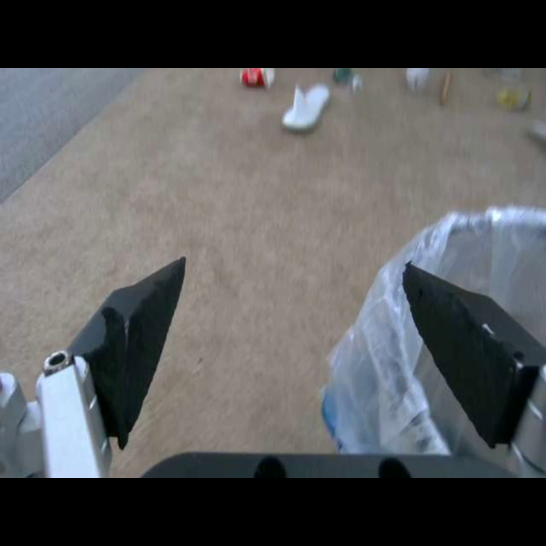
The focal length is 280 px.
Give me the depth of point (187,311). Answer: 52 centimetres
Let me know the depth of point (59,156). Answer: 84 centimetres
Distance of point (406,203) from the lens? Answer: 67 centimetres
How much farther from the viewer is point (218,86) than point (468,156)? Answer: 32 centimetres
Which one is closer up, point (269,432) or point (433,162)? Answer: Point (269,432)
